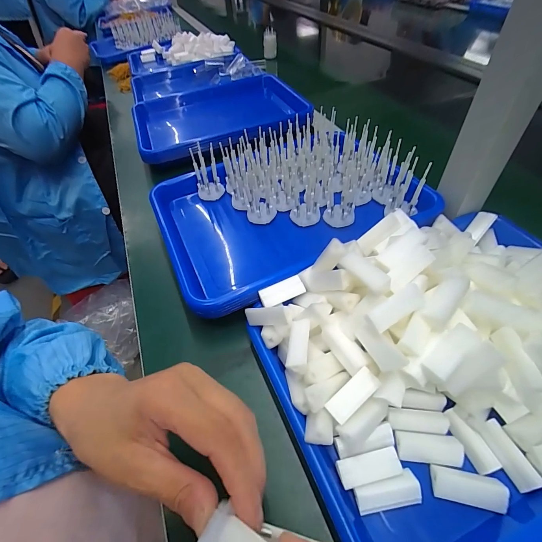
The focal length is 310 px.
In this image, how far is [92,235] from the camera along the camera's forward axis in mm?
896

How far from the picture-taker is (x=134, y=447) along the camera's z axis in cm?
16.8

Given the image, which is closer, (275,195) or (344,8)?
(275,195)

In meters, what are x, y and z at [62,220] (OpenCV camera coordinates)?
(-0.577, -0.140, 0.836)

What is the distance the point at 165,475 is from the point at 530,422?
0.832ft

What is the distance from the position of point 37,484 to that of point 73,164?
85.3 centimetres

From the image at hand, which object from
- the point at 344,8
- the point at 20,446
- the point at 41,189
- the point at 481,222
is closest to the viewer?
the point at 20,446

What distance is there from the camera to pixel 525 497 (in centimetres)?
22.4

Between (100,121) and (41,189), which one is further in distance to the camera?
(100,121)

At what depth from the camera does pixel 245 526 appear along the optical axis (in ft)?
0.460

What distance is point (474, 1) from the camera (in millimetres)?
1117

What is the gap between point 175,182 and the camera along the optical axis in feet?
1.483

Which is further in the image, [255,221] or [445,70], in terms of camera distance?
[445,70]

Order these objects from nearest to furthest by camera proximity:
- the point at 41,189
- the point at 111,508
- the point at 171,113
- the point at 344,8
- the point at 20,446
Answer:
1. the point at 20,446
2. the point at 111,508
3. the point at 171,113
4. the point at 41,189
5. the point at 344,8

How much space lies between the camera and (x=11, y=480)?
16.7cm

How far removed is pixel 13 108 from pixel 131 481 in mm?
816

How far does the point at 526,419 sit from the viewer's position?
9.13 inches

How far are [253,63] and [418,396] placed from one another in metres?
0.869

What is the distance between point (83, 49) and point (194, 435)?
3.668 ft

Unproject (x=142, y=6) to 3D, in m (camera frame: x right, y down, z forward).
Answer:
(-0.647, -1.333, 1.523)

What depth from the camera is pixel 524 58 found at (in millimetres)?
261

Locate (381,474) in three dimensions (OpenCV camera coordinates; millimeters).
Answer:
(81, 150, 229)

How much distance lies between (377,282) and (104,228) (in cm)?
86.9
